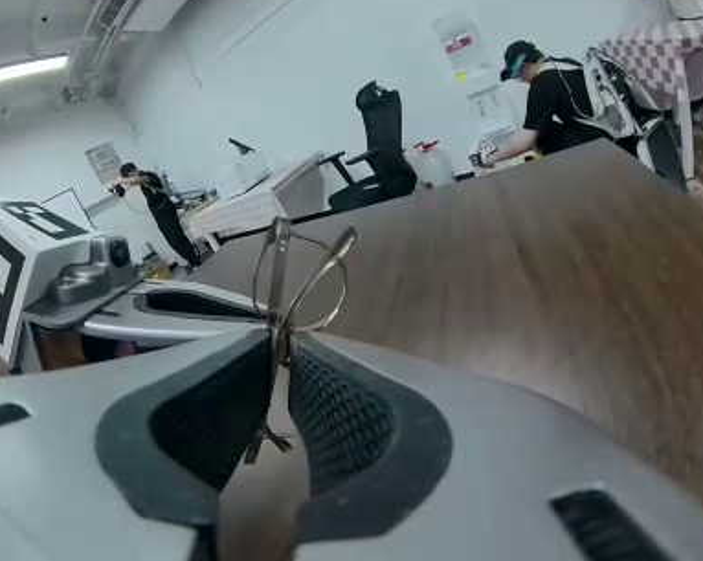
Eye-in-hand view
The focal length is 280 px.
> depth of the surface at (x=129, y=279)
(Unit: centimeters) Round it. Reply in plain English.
In camera coordinates, the surface at (x=129, y=279) has a depth of 15 cm.
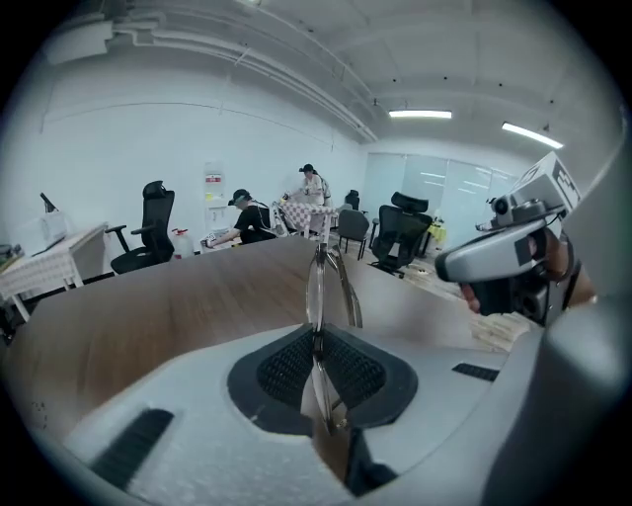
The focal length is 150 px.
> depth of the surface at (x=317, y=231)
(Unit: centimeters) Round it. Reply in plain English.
In camera coordinates, the surface at (x=317, y=231) has a depth of 266 cm.
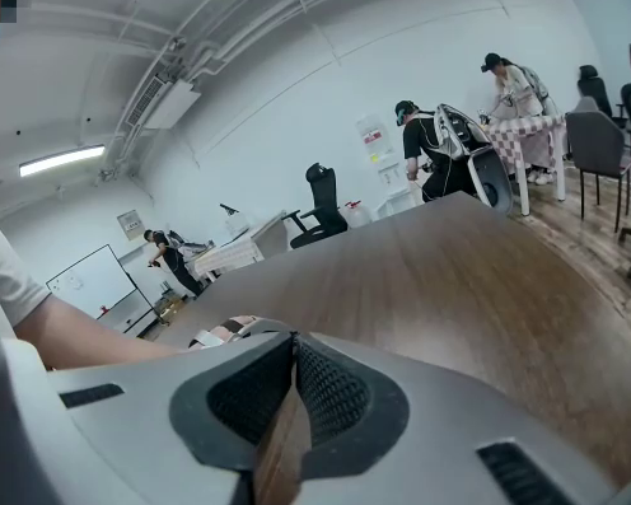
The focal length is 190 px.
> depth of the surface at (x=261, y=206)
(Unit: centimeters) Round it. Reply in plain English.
In camera coordinates, the surface at (x=261, y=206) has a depth of 263 cm.
